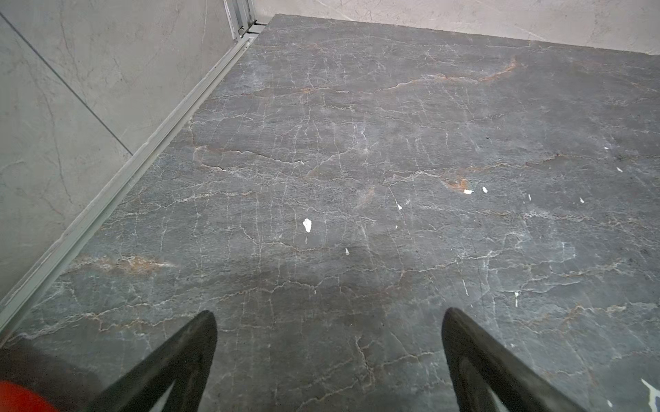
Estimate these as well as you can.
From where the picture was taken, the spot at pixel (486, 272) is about 15.1 cm away.
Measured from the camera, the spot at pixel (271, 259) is 15.6 cm away.
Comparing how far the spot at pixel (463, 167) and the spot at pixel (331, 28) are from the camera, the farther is the spot at pixel (331, 28).
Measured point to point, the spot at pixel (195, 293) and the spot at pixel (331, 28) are 36.1 cm apart.
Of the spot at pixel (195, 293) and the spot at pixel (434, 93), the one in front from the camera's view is the spot at pixel (195, 293).
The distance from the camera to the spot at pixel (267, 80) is 27.3 cm.
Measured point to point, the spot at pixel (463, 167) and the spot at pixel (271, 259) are 17.2 cm apart.
